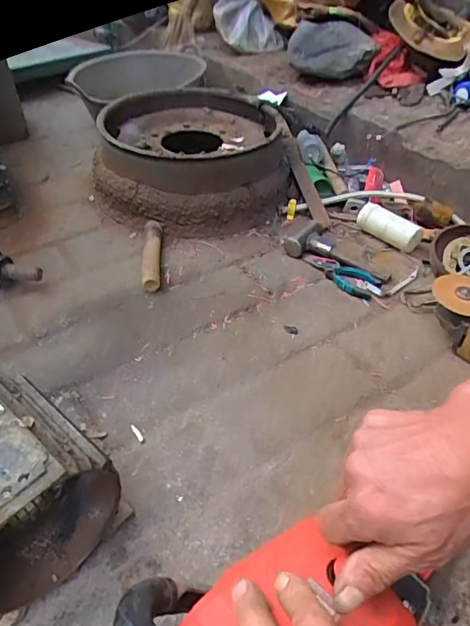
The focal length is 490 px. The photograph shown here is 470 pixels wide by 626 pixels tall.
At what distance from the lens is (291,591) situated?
29.9 cm

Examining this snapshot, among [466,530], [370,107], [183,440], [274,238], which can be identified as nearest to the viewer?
[466,530]

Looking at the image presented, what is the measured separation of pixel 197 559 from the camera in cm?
52.0

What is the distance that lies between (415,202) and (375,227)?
12.8 cm

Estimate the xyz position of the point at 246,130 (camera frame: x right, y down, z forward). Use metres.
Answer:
(0.026, -0.430, 1.146)

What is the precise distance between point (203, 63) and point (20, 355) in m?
1.270

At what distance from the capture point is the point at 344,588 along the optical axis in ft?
0.951

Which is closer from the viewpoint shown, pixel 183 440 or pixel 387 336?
pixel 183 440

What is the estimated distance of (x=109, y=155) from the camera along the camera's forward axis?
3.394 ft

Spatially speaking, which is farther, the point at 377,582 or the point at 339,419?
the point at 339,419

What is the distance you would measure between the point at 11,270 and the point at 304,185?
64.7cm

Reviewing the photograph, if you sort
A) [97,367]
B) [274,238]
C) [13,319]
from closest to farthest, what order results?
1. [97,367]
2. [13,319]
3. [274,238]

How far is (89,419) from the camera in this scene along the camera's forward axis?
25.85 inches

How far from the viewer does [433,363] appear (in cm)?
73.8

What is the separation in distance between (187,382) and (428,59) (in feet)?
3.410

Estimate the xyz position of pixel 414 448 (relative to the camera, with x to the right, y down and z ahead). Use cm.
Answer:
(11.0, 8.3, 29.7)

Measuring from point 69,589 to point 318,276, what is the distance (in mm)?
628

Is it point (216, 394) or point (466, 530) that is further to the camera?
point (216, 394)

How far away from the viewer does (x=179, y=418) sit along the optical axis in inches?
25.86

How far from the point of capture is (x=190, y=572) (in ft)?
1.671

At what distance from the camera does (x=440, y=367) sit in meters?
0.731

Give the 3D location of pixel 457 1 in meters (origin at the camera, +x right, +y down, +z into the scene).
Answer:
(0.552, -0.773, 1.207)

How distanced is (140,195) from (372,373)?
0.578m
